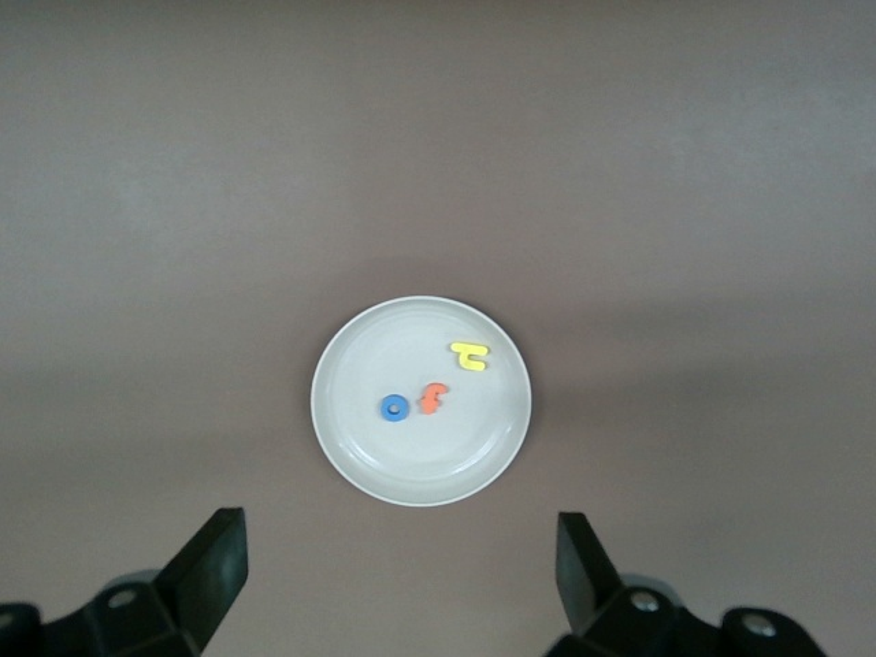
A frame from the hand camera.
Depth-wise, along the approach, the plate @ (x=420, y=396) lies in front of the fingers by 33.0 cm.
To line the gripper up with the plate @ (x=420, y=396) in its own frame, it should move 0.5 cm to the left and 4.0 cm down.
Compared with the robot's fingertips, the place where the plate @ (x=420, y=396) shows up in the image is higher.
